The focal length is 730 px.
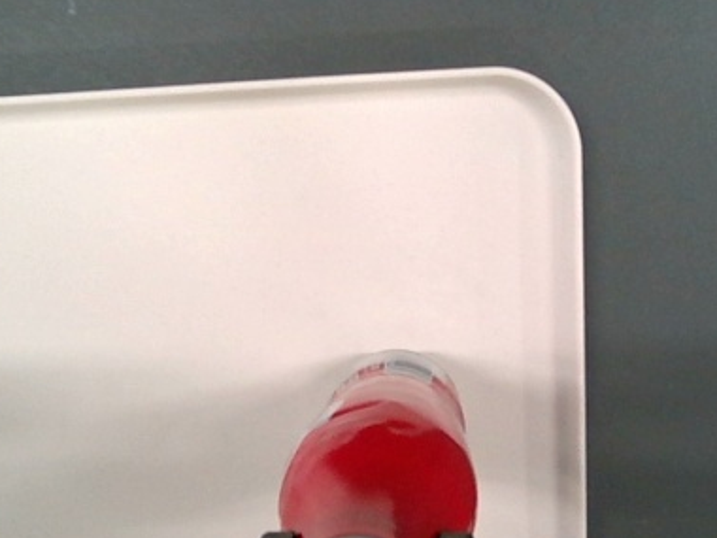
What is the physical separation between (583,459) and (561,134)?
5.33 inches

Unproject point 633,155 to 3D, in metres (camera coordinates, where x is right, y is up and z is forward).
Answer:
(0.110, 0.045, 0.288)

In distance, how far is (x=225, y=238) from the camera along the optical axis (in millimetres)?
302

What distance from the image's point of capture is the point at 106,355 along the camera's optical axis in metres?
0.311

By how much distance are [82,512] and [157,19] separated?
0.692 feet

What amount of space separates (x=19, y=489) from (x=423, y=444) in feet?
0.759

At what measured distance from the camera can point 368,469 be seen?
0.515ft

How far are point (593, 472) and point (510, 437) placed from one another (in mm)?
41

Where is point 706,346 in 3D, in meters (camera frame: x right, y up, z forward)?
(0.145, -0.032, 0.293)

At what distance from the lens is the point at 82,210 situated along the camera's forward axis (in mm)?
305

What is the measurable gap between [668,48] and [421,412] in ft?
0.618

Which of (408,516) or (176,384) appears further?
(176,384)

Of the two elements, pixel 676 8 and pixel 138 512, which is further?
pixel 138 512

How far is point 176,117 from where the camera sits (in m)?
0.299

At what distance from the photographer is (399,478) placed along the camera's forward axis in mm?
155

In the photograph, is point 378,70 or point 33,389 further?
point 33,389

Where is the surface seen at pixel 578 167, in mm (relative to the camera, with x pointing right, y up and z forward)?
(87, 40, 287)

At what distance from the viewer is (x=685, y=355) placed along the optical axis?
0.294 metres

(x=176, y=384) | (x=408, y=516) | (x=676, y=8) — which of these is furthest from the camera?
(x=176, y=384)

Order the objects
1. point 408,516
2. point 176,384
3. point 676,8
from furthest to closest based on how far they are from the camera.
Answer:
point 176,384, point 676,8, point 408,516

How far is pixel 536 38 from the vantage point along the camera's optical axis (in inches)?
11.22

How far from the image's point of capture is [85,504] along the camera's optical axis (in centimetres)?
32.0

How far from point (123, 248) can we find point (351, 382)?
0.118 metres
